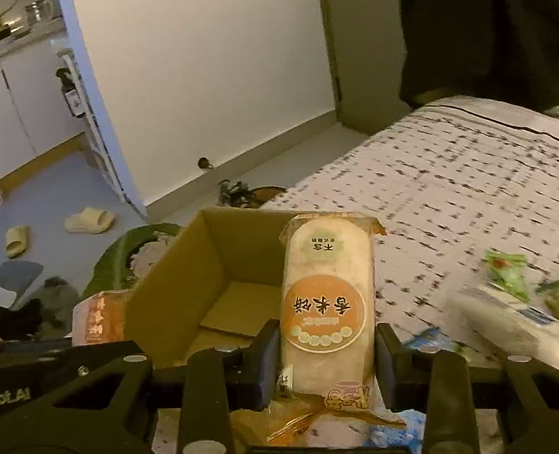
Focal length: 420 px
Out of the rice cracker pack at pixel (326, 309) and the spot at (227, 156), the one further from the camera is the spot at (227, 156).
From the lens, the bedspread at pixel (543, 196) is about 0.4 metres away.
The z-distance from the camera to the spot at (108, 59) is 1.2 metres.
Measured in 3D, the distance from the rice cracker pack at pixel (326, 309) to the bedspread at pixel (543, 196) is 0.4 metres.
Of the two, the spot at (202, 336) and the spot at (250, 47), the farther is the spot at (250, 47).
